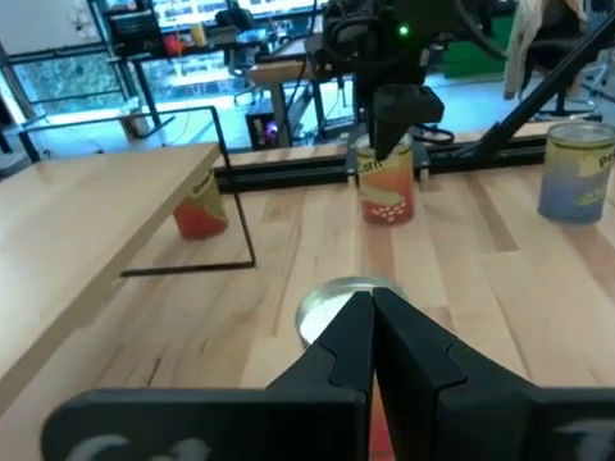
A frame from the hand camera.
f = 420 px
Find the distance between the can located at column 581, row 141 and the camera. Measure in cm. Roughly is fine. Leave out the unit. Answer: 42
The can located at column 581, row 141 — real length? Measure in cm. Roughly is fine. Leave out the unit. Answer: 11
